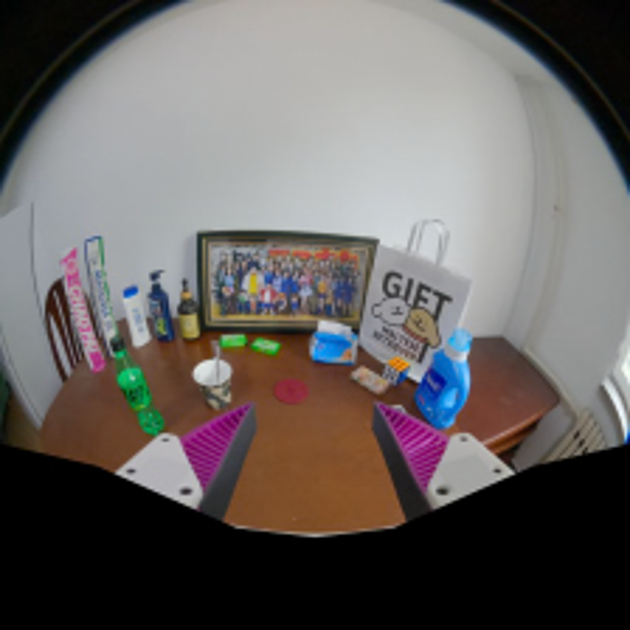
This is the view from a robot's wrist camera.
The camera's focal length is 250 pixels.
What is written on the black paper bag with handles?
The bag is white; it says GIFT.

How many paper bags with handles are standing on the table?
There is one paper bag with handles.

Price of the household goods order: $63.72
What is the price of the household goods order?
The household goods order costs $63.72.

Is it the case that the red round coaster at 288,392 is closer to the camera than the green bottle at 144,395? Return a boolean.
false

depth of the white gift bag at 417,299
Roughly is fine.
approximately 0.64 m

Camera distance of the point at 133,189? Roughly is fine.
approximately 0.63 m

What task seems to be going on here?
Handling or tidying tabletop items

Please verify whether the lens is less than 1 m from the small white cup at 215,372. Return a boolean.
true

